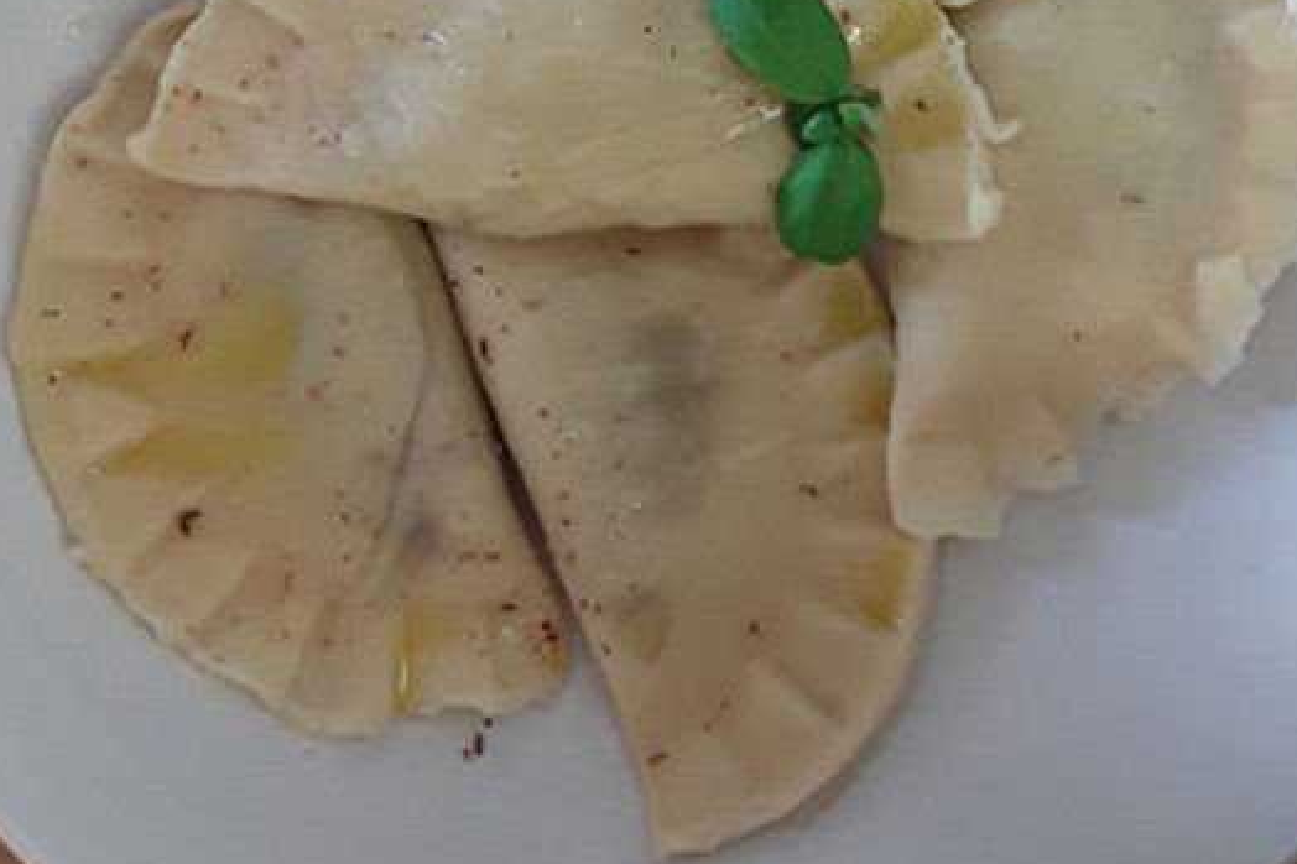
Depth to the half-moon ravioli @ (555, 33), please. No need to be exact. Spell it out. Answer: twenty-one inches
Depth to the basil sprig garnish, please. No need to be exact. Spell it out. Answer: twenty-one inches
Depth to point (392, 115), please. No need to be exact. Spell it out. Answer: twenty-one inches
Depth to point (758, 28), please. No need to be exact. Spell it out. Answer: twenty-one inches
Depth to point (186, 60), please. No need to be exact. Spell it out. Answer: twenty-one inches
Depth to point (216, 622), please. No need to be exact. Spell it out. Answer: twenty-one inches
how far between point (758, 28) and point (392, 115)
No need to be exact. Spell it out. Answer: two inches
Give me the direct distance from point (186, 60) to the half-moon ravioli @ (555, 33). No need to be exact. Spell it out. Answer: two inches
